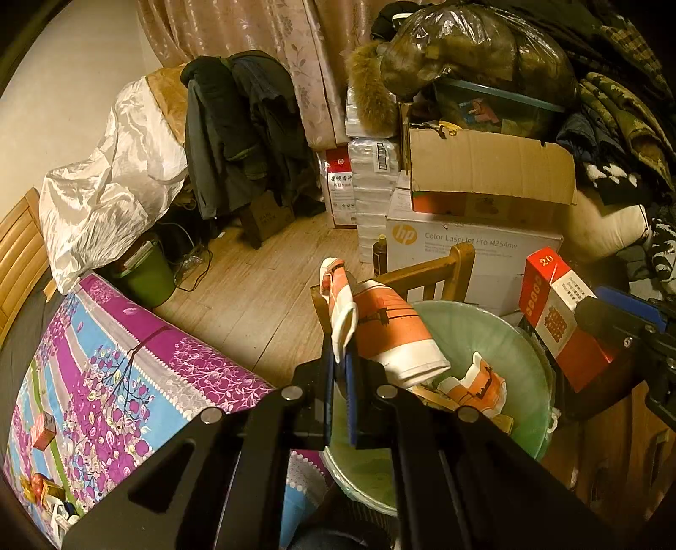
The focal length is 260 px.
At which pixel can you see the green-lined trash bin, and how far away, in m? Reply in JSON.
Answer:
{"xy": [524, 339], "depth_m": 0.235}

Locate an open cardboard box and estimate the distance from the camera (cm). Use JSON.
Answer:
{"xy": [490, 169], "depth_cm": 41.4}

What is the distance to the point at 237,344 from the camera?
37.22 inches

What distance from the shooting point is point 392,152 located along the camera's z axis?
76.3 centimetres

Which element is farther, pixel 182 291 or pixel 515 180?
pixel 182 291

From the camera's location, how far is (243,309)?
1.07 m

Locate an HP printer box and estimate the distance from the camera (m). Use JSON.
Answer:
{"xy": [498, 266], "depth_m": 0.610}

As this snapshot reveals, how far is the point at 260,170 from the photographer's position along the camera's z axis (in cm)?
100.3

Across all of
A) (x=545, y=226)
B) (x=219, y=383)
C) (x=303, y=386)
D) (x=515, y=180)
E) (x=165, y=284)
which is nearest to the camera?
(x=303, y=386)

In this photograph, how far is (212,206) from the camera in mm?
977

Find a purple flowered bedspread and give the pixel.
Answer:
(106, 360)

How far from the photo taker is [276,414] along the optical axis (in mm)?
67

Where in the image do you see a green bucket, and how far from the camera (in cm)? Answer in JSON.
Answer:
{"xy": [148, 275], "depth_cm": 103.3}

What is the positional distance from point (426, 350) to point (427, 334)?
12mm

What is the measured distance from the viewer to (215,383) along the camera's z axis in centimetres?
28.4

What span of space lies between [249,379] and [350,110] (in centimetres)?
83.2

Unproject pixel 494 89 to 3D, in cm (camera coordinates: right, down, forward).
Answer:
(27.4, -34.0, 30.7)

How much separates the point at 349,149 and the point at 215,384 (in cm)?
80.7

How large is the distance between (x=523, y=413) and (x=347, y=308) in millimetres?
273

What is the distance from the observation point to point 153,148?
0.95m

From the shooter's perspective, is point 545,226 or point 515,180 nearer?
point 515,180

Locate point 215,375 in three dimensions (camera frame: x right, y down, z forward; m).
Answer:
(-0.165, 0.126, 0.297)
